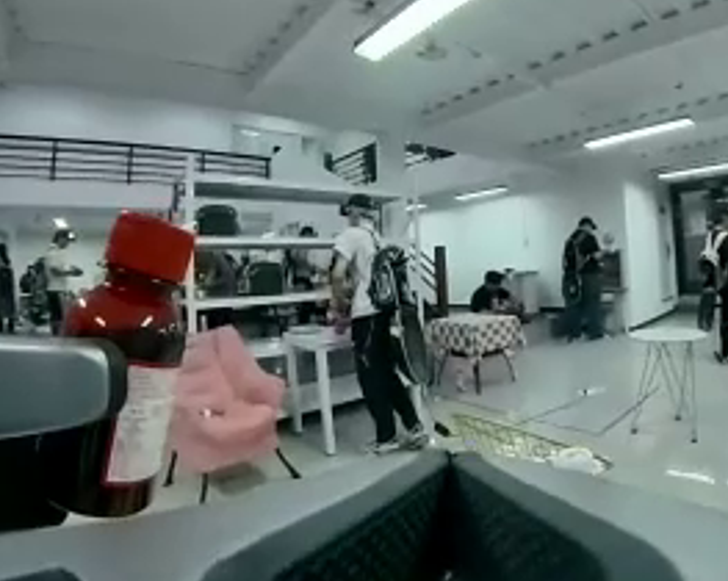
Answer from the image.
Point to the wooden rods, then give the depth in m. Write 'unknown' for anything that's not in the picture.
unknown
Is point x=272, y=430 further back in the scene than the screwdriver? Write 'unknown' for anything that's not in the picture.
unknown
